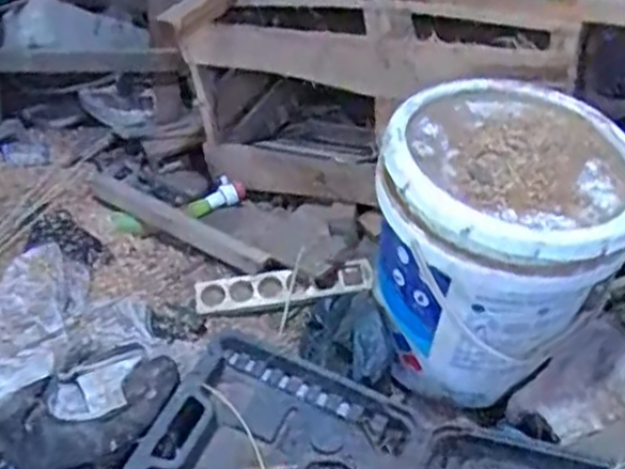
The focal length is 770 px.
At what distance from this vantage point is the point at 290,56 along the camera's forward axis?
1233 millimetres

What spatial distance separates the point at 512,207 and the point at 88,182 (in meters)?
0.80

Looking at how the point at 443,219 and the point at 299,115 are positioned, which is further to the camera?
the point at 299,115

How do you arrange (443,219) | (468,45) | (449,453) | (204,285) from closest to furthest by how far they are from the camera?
(443,219) → (449,453) → (468,45) → (204,285)

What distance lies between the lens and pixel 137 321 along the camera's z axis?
111.7 centimetres

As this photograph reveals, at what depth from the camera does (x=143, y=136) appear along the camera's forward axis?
64.16 inches

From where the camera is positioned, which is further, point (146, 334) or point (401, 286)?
point (146, 334)

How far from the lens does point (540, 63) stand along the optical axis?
0.99 meters

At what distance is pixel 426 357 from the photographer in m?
0.99

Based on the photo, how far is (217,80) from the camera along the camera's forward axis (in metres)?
1.38

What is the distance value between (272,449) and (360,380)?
0.15m

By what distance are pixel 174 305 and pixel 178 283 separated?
0.192 ft

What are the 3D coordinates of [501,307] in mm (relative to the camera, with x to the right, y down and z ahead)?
(217, 83, 885)

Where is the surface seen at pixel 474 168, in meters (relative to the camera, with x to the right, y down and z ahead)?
(0.188, -0.077, 0.896)

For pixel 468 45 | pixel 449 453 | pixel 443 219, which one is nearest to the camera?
pixel 443 219

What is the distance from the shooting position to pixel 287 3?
3.621ft

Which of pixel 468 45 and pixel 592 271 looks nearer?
pixel 592 271

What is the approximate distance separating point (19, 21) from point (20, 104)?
6.57 inches

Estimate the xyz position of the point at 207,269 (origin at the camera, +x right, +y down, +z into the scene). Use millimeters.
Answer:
(-171, 58, 1266)

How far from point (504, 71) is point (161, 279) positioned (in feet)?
1.99

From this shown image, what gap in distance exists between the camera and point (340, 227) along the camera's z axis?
51.40 inches

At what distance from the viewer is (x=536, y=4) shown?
3.341 feet

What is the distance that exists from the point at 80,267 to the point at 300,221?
377 millimetres
